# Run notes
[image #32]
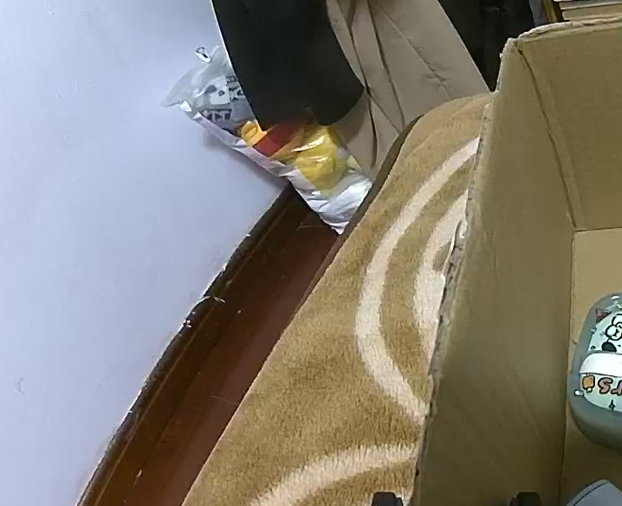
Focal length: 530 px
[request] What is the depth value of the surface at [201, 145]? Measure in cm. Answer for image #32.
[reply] 105.4 centimeters
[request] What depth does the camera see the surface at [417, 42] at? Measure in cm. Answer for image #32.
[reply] 89.7 centimeters
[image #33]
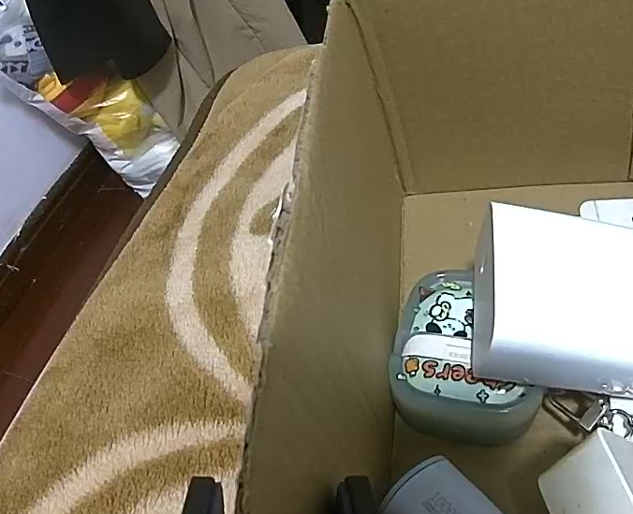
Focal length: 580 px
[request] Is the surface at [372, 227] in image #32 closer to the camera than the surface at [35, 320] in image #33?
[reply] yes
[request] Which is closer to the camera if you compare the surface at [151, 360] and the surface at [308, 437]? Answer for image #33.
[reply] the surface at [308, 437]
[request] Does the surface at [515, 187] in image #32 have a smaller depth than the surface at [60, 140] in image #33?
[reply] yes
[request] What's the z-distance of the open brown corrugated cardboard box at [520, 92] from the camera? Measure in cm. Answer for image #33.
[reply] 21.4 centimeters
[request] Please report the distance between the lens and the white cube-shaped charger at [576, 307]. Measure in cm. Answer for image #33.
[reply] 14.4 centimeters
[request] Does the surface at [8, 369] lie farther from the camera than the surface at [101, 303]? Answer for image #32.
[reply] no
